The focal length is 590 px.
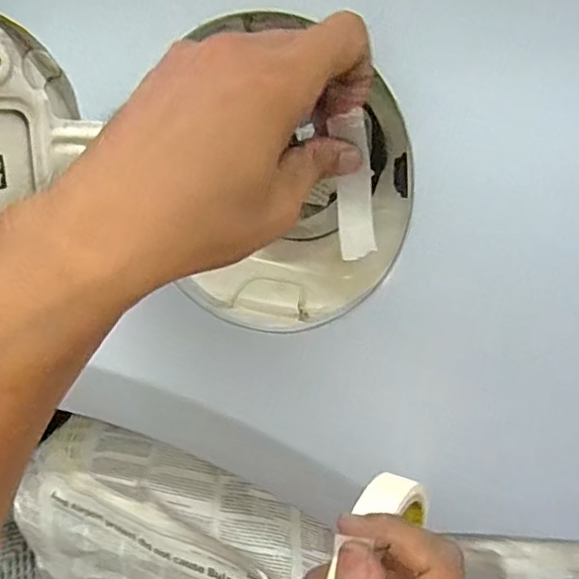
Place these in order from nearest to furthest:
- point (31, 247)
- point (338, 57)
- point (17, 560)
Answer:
point (31, 247), point (338, 57), point (17, 560)

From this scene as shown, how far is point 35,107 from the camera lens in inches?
12.21

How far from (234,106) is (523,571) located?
1.034 feet

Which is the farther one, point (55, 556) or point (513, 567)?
point (55, 556)

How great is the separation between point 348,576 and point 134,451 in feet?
1.147

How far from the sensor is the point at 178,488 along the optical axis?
0.513 metres

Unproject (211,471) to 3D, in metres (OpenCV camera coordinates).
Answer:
(-0.067, 0.156, 0.499)

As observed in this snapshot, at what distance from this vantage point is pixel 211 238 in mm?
235

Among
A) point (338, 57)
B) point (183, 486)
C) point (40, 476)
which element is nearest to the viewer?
point (338, 57)

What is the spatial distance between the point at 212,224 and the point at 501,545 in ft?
0.896

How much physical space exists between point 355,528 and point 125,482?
35.6cm

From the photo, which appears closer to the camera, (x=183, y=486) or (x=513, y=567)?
(x=513, y=567)

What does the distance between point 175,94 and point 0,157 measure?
0.122 m

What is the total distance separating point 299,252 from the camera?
37.3 centimetres

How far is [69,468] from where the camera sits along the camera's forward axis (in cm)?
59.1

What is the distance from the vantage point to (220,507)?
0.486 meters

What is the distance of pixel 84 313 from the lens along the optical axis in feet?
0.711

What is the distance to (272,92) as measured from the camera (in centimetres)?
23.5

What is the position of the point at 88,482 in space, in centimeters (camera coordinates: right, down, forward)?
(-19.6, 18.9, 57.3)

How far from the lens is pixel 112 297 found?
221mm

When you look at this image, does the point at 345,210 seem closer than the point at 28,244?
No

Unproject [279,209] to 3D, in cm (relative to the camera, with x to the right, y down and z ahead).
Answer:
(-0.4, -3.5, 25.9)

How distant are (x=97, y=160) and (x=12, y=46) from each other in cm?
11.3
